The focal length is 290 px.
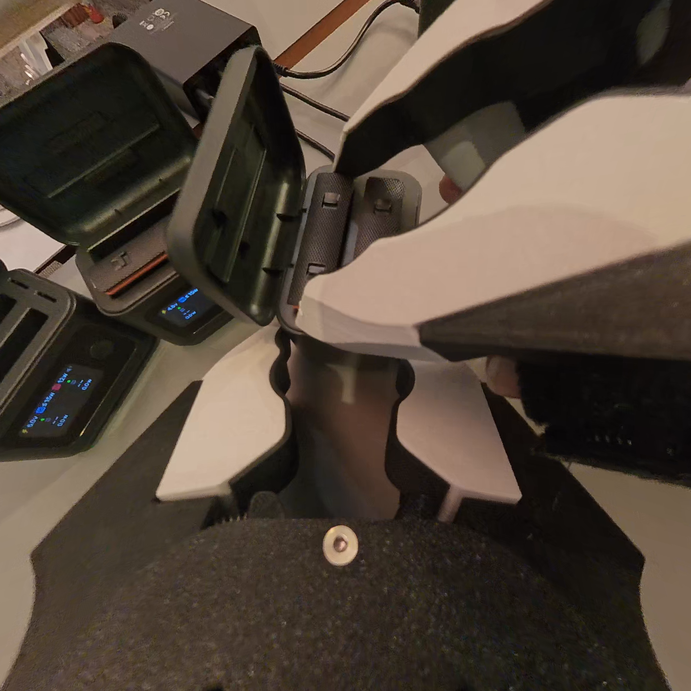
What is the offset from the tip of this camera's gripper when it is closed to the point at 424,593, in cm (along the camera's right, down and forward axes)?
(1.3, 4.7, -10.0)

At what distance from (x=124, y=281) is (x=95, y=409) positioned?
74 mm

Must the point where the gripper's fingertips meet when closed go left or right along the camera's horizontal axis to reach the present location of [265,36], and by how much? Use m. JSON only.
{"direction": "left", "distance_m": 0.064}

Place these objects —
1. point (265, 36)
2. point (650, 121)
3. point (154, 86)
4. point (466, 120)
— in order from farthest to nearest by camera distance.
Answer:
point (265, 36)
point (154, 86)
point (466, 120)
point (650, 121)

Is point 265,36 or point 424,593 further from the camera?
point 265,36

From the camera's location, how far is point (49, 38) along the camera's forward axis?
155.5 cm

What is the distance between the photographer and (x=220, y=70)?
19.9 centimetres

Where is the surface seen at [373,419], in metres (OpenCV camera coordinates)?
(0.013, 0.036, 0.140)

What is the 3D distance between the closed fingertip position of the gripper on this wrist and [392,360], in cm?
3.0

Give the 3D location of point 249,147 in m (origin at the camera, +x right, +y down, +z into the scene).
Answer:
(-0.029, -0.060, 0.088)

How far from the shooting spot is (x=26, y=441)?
4.77 inches

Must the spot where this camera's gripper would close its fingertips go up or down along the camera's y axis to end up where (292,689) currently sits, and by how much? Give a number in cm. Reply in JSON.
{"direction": "down", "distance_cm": 5.2}

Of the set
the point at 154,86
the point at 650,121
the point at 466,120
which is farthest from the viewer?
the point at 154,86

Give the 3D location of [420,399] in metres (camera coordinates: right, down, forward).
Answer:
(0.022, 0.016, 0.085)

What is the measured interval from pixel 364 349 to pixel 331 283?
18 mm

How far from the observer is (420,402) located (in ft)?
0.274

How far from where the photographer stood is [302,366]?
152 millimetres

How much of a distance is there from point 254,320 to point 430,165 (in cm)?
15.5

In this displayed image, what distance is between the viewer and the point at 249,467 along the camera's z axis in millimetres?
65

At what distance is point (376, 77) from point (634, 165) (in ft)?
0.797

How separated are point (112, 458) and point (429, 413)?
0.163 metres

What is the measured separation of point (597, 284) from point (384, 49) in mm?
279

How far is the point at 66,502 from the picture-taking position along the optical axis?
0.477 ft

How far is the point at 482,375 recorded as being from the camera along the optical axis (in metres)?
0.139

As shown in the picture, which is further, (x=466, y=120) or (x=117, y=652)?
(x=466, y=120)

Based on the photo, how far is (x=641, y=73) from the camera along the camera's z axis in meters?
0.064

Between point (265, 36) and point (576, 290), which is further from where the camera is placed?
point (265, 36)
